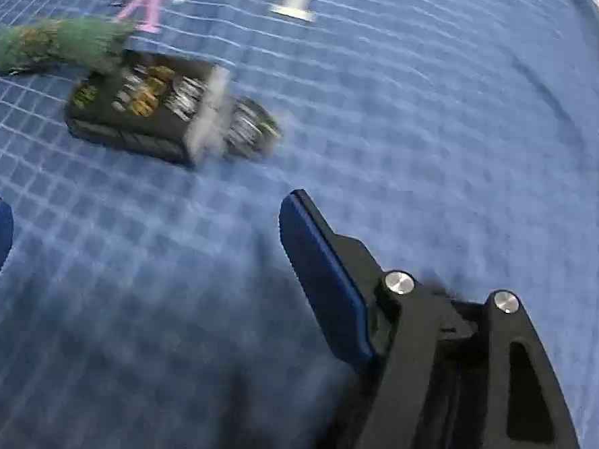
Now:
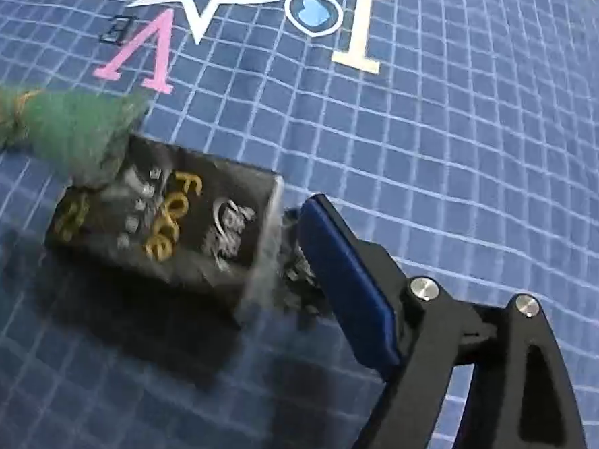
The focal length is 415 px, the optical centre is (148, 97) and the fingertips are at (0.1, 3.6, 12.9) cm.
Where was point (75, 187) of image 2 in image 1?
[87, 81]
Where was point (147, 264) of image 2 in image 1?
[133, 118]
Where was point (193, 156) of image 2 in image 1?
[166, 57]
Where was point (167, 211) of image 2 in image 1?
[147, 81]
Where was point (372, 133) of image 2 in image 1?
[304, 56]
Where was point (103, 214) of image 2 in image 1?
[104, 92]
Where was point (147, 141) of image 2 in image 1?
[137, 52]
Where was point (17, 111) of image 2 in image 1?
[53, 30]
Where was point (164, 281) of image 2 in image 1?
[143, 129]
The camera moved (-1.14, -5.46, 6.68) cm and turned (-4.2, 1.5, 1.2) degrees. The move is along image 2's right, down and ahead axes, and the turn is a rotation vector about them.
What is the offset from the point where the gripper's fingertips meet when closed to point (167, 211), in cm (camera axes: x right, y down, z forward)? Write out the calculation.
Same point in image 1: (147, 81)
Lens distortion: small
Without the rotation = (147, 81) rotated by (4.2, -1.5, -1.2) degrees = (135, 51)
Parallax in y = 51 − 211 = -160 px
Pixels from centre = 51 − 97 = -46 px
Depth = (focal length × move down − pixels from centre × move ahead) ÷ parallax = (415 × (-5.46) − (-46) × 6.68) ÷ (-160) = (-2265.9 − (-307.28)) ÷ (-160) = -1958.62 ÷ (-160) = 12.2 cm
Right of the camera = (x − centre x) × depth ÷ focal length = (167 − 148) × 12.2 ÷ 415 = 0.6 cm
Down from the camera = (y − centre y) × depth ÷ focal length = (211 − 97) × 12.2 ÷ 415 = 3.4 cm
From the fingertips = (right, down, depth) − fingertips = (0.6, 3.4, 12.2) − (0.1, 3.6, 12.9) = (0.5, -0.2, -0.7) cm
Between the fingers? yes
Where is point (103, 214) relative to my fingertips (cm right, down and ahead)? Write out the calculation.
Same point in image 1: (104, 92)
Lens distortion: small
Without the rotation = (104, 92) rotated by (4.2, -1.5, -1.2) degrees = (92, 62)
Parallax in y = 62 − 214 = -152 px
Pixels from centre = 62 − 97 = -35 px
Depth = (focal length × move down − pixels from centre × move ahead) ÷ parallax = (415 × (-5.46) − (-35) × 6.68) ÷ (-152) = (-2265.9 − (-233.8)) ÷ (-152) = -2032.1 ÷ (-152) = 13.4 cm
Right of the camera = (x − centre x) × depth ÷ focal length = (103 − 148) × 13.4 ÷ 415 = -1.5 cm
Down from the camera = (y − centre y) × depth ÷ focal length = (214 − 97) × 13.4 ÷ 415 = 3.8 cm
From the fingertips = (right, down, depth) − fingertips = (-1.5, 3.8, 13.4) − (0.1, 3.6, 12.9) = (-1.6, 0.2, 0.5) cm
Between the fingers? yes
